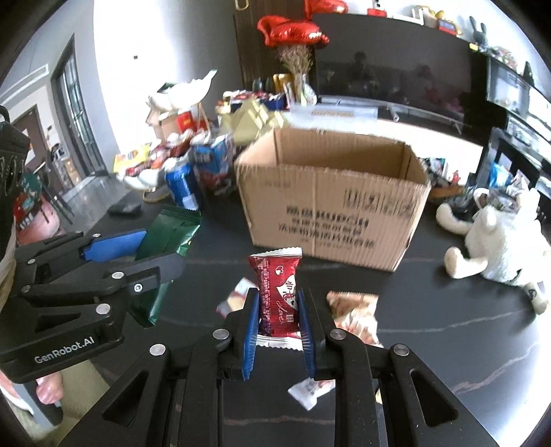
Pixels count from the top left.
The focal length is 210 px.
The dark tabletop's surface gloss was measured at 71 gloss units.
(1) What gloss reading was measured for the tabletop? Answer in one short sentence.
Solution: The tabletop's gloss was measured at 71 gloss units.
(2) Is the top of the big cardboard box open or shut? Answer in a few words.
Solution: It's open.
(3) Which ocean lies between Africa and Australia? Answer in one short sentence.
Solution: The Indian Ocean lies between Africa and Australia.
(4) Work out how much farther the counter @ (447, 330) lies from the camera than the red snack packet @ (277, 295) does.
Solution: 8.8cm
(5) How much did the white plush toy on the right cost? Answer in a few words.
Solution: Can't tell from the photo.
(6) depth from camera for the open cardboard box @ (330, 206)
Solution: 24.0cm
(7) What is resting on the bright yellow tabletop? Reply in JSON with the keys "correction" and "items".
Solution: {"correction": "The tabletop is black, not bright yellow.", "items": ["cardboard box", "packets and wrappers", "white plush toy"]}
